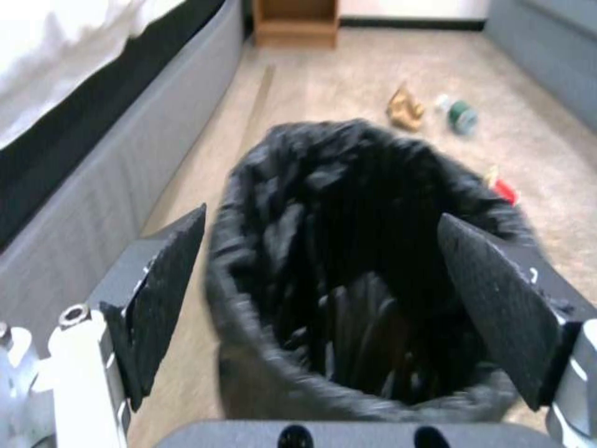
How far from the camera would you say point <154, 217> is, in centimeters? 68.6 centimeters
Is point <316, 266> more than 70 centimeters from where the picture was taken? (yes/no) no
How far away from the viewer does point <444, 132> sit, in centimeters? 93.9 centimeters
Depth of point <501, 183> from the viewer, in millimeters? 699 millimeters
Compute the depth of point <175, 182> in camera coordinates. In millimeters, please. 771 millimeters
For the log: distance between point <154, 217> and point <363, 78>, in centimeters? 89.0 centimeters
